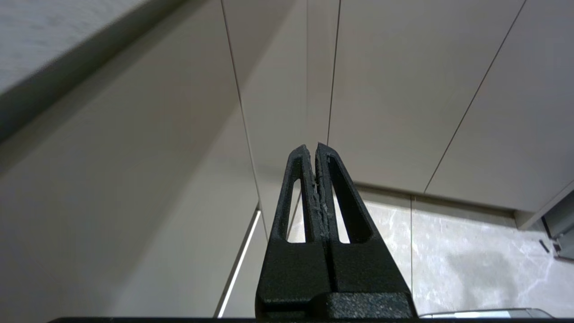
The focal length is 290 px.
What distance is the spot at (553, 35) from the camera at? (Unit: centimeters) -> roughly 52.0 centimeters
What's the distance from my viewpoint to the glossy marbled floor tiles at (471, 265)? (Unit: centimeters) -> roughly 88.2 centimeters
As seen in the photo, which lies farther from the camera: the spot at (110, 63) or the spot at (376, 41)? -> the spot at (376, 41)
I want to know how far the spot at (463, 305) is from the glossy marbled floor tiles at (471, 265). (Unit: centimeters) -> roughly 12.9 centimeters
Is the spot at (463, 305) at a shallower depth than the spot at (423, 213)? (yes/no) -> yes
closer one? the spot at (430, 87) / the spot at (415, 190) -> the spot at (430, 87)
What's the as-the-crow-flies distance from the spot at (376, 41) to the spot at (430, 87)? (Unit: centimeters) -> roughly 16.8 centimeters
